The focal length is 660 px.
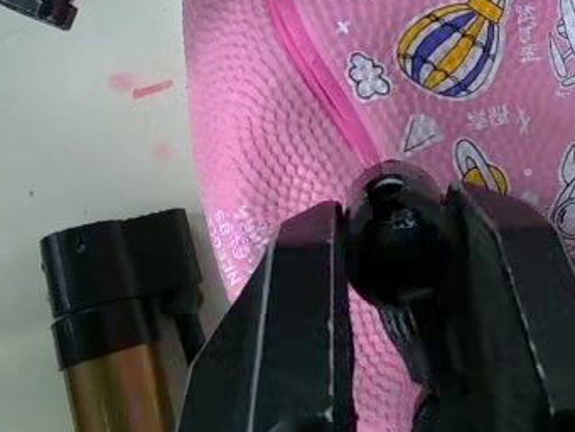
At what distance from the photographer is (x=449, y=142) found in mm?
121

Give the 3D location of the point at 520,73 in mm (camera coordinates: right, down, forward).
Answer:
(43, -26, 117)

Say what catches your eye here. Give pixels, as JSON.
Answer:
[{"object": "small black needle fitting", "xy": [395, 255]}]

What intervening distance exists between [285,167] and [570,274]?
6.5 centimetres

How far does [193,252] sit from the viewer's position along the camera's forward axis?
216mm

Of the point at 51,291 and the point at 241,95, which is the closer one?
the point at 241,95

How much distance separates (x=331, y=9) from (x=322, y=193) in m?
0.03

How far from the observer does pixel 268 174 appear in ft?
0.42

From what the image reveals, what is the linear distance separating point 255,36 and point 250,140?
20 millimetres

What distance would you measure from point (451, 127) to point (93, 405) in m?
0.13

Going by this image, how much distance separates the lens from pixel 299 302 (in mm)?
73

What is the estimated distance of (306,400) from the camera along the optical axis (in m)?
0.06

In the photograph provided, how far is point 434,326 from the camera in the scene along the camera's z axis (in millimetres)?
97

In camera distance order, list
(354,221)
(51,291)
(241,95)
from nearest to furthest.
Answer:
(354,221) → (241,95) → (51,291)

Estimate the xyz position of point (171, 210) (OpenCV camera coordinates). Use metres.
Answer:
(-0.037, -0.002, 0.217)

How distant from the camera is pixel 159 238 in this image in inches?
8.21

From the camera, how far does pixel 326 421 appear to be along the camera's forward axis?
2.42 inches

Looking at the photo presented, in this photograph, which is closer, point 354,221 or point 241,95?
point 354,221
